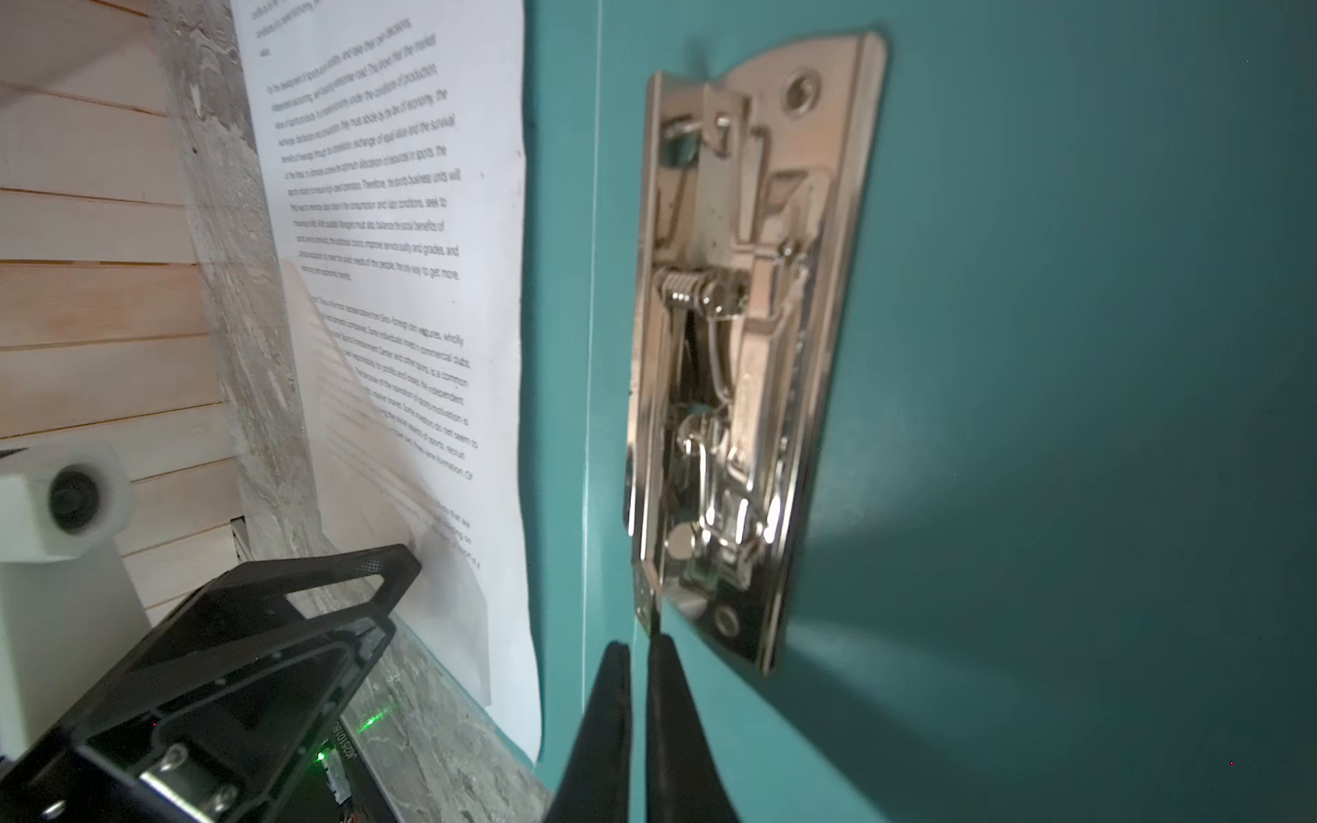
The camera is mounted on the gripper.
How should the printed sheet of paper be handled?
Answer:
Gently, without creasing or tearing it.
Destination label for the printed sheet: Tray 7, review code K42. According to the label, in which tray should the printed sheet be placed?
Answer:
The printed sheet should be placed in tray 7.
Quick check: width of the metal clip at [733, 356]?
Answer:
roughly 3.3 cm
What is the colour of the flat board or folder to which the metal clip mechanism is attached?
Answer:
The board or folder is teal.
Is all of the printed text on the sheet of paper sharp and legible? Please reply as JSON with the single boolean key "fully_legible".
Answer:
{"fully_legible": false}
